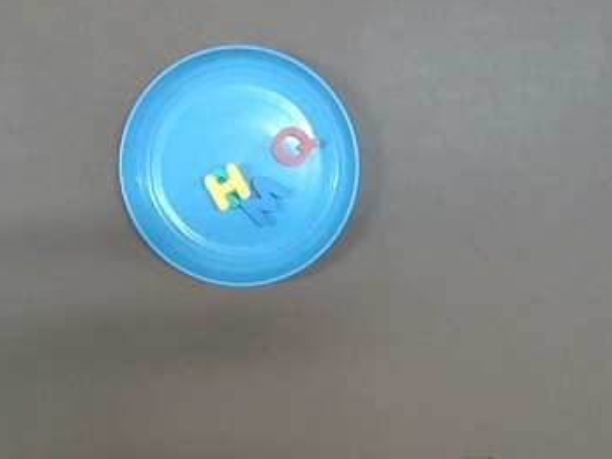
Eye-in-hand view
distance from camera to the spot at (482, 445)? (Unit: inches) Roughly 24 in from the viewpoint.
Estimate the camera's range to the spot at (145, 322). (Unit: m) Roughly 0.61 m.
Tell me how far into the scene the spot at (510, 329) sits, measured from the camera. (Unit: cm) Roughly 59 cm.
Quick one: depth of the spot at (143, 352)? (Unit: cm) 61 cm, roughly.
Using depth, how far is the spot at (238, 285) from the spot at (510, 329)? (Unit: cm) approx 24 cm
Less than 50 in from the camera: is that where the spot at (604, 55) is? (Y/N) Y.
